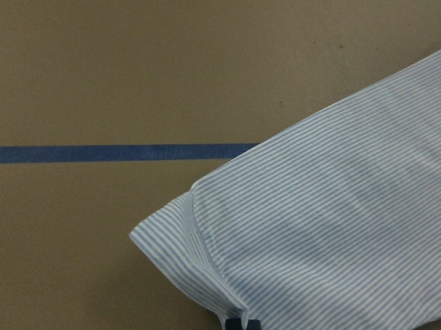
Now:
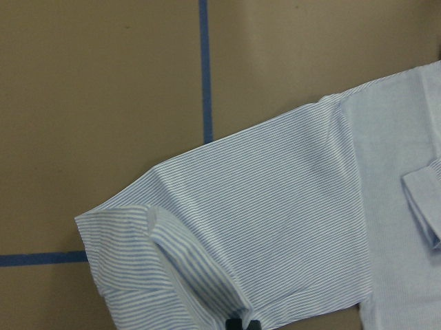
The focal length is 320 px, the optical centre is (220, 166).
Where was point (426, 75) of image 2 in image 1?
out of view
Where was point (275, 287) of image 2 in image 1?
out of view
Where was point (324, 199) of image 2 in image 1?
out of view
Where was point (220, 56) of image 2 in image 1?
out of view
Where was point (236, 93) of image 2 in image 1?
out of view
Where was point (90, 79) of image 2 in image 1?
out of view
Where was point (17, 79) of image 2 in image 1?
out of view
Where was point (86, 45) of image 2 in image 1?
out of view
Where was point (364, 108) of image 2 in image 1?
out of view
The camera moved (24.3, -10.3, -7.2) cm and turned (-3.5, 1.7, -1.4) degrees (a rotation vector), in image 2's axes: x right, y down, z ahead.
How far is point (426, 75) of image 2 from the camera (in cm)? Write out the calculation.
Same point in image 1: out of view, so can't triangulate
Depth by eye ≈ 41.2 cm
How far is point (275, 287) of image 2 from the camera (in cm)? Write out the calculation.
Same point in image 1: out of view, so can't triangulate
Depth by eye ≈ 31.6 cm
